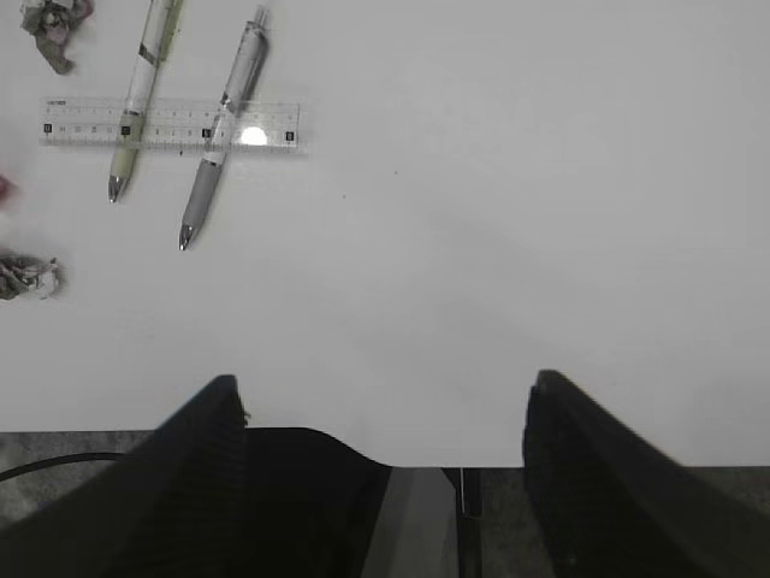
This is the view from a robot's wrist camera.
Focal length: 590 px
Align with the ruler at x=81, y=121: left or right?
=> left
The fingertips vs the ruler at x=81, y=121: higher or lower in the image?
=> lower
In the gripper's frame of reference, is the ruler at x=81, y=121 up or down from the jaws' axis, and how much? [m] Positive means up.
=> 0.005
